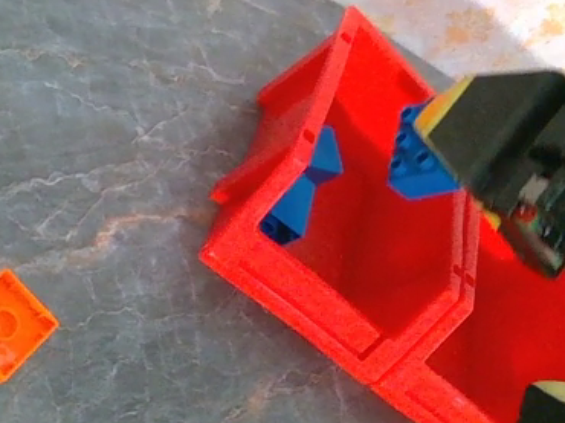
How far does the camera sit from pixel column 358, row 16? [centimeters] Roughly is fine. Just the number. 36
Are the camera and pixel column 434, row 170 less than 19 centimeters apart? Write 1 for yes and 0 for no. 0
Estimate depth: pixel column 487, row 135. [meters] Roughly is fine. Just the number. 0.25
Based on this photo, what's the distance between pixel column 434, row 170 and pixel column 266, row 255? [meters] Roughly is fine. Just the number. 0.09
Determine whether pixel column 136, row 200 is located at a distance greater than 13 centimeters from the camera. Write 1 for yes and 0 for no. 1
